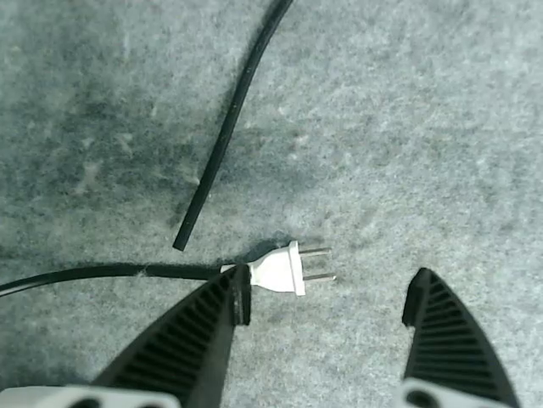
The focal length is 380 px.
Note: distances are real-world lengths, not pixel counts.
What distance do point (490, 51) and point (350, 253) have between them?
0.112 meters

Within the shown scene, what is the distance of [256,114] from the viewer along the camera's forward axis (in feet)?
0.578

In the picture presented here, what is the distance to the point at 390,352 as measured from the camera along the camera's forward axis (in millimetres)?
183

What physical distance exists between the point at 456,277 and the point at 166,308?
0.452 ft

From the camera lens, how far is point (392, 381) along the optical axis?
0.184m

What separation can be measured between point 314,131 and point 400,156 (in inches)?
1.62

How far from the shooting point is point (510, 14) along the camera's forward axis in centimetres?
17.4

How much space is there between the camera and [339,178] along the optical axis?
17.6 centimetres

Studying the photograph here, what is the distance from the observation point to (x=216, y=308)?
0.348ft

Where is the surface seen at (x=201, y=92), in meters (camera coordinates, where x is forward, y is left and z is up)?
(0.176, 0.037, 0.052)

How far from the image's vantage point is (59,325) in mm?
186

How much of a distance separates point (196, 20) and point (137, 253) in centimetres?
11.1

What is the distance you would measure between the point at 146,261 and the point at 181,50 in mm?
99

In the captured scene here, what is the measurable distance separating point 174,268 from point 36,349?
0.081 meters

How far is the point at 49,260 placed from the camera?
18.3 cm

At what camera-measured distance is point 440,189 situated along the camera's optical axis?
0.176m

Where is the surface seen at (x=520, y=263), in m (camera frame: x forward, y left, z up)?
(0.177, -0.111, -0.027)

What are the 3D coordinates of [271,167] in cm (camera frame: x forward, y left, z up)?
(17.7, 0.5, 1.7)
